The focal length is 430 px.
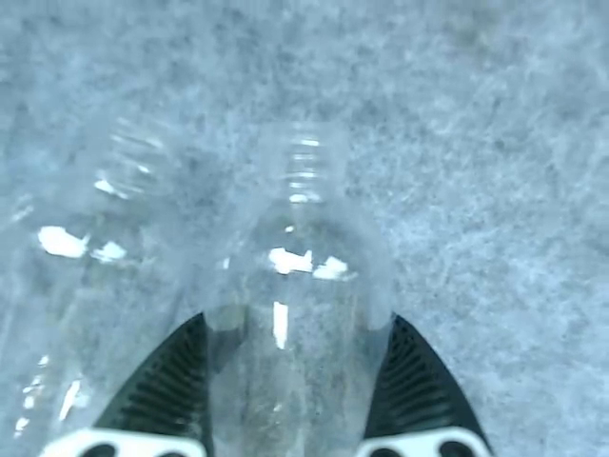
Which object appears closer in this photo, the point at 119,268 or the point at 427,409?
the point at 427,409

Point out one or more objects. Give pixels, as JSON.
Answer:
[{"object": "clear open-necked bottle", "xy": [296, 239]}]

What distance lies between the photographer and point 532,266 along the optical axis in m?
0.112

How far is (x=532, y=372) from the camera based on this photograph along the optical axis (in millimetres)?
122

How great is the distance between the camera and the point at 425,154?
10.5 cm

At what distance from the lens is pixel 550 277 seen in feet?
0.371

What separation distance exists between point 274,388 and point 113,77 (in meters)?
0.087

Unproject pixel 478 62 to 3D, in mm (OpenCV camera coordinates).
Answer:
(37, -38, 98)

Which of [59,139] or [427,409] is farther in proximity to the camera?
[59,139]

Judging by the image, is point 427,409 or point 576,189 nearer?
point 427,409

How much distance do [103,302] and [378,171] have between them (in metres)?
0.083

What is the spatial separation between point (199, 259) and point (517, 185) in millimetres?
83

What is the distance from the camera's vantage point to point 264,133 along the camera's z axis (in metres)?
0.104

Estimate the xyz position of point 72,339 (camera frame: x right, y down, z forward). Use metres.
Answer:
(-0.069, 0.031, 0.122)

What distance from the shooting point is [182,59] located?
0.099 meters

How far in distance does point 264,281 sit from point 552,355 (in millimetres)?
83

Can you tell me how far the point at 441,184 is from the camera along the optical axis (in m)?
0.107

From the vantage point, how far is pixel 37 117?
0.341 ft
